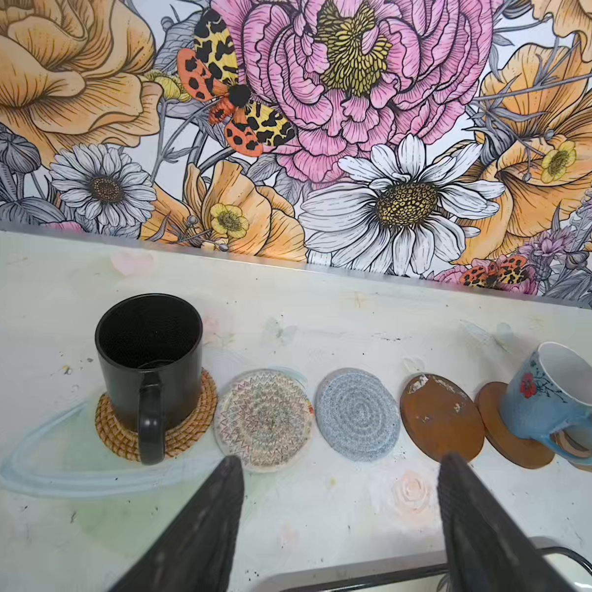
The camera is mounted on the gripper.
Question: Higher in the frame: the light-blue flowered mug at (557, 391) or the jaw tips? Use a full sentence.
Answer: The light-blue flowered mug at (557, 391) is higher in the frame.

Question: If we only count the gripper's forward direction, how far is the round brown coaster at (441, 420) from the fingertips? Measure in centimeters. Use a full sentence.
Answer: The remaining forward travel before the fingers are even with the round brown coaster at (441, 420) is 23.6 centimeters.

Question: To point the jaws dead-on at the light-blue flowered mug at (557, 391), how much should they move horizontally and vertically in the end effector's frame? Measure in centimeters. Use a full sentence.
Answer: Aligning the claw with the light-blue flowered mug at (557, 391) in the gripper's own frame takes 23.5 centimeters to the right and 16.9 centimeters down.

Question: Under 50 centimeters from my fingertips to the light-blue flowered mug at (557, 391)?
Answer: Yep.

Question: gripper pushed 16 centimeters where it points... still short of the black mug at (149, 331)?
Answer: Yep.

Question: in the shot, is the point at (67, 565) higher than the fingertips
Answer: Nope.

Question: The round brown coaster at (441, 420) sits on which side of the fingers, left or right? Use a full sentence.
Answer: To center on the round brown coaster at (441, 420), the arm must translate right.

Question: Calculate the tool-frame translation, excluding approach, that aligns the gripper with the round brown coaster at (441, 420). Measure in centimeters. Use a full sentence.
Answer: The sideways and vertical offset from the gripper's axis to the round brown coaster at (441, 420) is 12.6 centimeters to the right and 23.7 centimeters down.

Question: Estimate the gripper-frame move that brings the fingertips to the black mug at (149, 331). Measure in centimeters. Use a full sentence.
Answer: In the end effector's own frame, reaching the black mug at (149, 331) takes a move of 18.4 centimeters to the left, 9.5 centimeters down and 21.1 centimeters forward.

